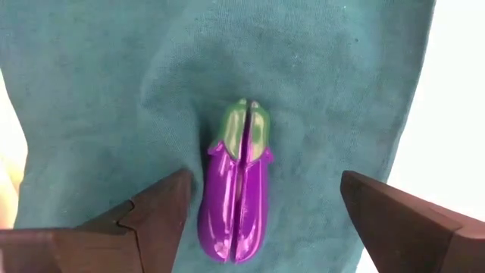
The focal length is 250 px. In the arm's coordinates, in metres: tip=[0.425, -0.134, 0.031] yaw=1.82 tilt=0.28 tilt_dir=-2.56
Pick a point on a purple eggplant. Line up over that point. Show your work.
Purple eggplant: at (236, 186)
Where the gripper would land: (264, 181)
Gap right in the picture ≈ -0.012 m
Gap up in the picture ≈ -0.001 m
Picture right, in the arm's axes = (cos(yaw), sin(yaw)) = (cos(1.82), sin(1.82)) = (-0.247, 0.969)
Picture up, in the arm's axes = (-sin(yaw), cos(yaw)) = (-0.969, -0.247)
Move = gap right · picture right + gap up · picture up = -0.012 · (-0.247, 0.969) + (-0.001) · (-0.969, -0.247) = (0.004, -0.011) m
Target = tip + move = (0.425, -0.134) + (0.004, -0.011) = (0.429, -0.145) m
Length of the move = √(0.004² + (-0.011)²) = 0.012 m
Lined up before moving (within 0.02 m)? 0.012 < 0.02, so yes
